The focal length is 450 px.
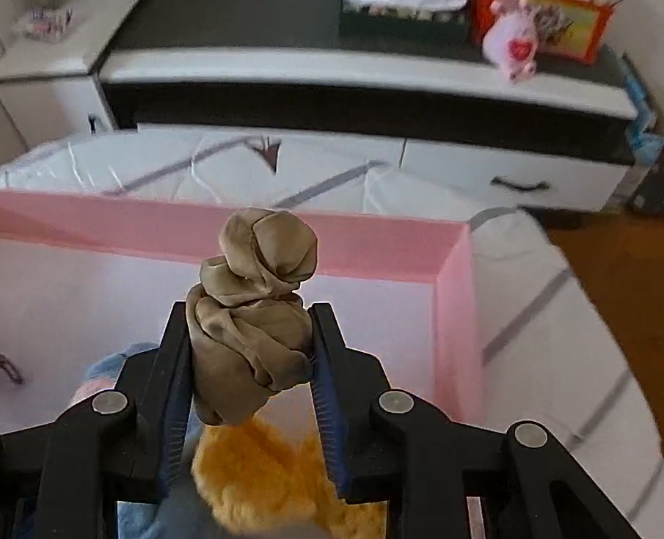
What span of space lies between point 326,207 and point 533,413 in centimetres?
13.4

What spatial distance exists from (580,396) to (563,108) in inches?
28.42

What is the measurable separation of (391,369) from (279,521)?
8.4 centimetres

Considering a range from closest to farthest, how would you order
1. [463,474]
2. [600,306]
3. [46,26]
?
1. [463,474]
2. [46,26]
3. [600,306]

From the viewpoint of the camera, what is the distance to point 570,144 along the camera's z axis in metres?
0.794

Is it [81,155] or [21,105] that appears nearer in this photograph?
[81,155]

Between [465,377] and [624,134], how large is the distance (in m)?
0.935

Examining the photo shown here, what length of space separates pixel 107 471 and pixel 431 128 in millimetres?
802

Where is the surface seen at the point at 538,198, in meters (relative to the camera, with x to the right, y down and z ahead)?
(0.456, -0.137, 0.909)

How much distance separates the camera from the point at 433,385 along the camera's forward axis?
17.4 cm

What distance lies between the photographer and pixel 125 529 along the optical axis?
10.1 cm

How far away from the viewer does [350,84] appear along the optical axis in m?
0.730

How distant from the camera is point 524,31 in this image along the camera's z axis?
2.181 feet

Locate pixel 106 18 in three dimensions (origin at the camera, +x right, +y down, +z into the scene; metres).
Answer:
(-0.468, -0.532, 0.768)

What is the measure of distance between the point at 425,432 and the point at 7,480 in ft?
0.242

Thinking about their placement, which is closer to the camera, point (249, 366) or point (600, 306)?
point (249, 366)

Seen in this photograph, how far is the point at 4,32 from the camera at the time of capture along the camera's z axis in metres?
0.679

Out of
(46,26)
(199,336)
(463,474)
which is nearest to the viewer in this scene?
(463,474)

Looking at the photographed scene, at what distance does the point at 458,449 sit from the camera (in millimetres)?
79

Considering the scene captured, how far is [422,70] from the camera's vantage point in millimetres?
729

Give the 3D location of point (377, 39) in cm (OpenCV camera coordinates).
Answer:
(10.1, -43.1, 78.2)

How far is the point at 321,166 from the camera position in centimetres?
22.9

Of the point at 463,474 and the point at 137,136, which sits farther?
the point at 137,136
